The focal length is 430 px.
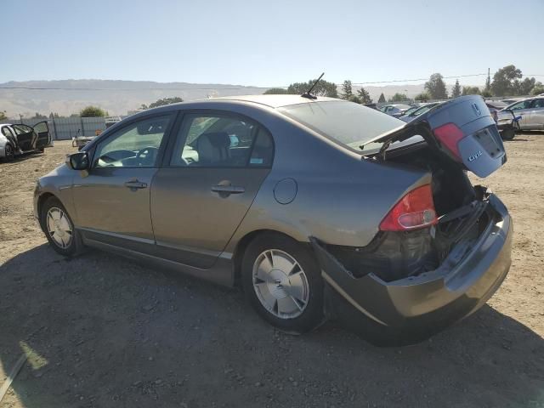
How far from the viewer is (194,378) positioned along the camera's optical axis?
2.63 m

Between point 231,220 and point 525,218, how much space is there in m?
4.13

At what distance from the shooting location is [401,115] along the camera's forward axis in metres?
25.3

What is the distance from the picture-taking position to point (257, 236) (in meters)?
2.95

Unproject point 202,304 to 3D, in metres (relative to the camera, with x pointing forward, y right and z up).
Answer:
(3.53, -0.57, -0.82)

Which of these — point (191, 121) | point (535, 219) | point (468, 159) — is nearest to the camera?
point (468, 159)

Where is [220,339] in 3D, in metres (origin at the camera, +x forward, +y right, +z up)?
(3.03, -0.36, -0.95)

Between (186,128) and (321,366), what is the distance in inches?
80.4

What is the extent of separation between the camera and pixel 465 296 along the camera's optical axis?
2469mm

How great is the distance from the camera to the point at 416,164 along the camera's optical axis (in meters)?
2.85

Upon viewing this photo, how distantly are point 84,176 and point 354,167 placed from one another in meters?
2.80

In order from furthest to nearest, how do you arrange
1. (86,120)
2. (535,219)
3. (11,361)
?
(86,120) → (535,219) → (11,361)

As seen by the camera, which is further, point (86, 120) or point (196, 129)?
point (86, 120)

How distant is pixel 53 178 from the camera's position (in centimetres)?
453

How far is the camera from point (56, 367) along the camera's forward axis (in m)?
2.79

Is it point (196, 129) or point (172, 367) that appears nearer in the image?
point (172, 367)

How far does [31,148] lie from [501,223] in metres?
17.2

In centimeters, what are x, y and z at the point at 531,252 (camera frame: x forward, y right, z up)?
(420, 253, -47)

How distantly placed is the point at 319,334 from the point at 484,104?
6.10 ft

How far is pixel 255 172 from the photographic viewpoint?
115 inches

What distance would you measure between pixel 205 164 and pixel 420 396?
2.09 metres

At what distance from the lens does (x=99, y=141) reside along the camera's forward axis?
415cm
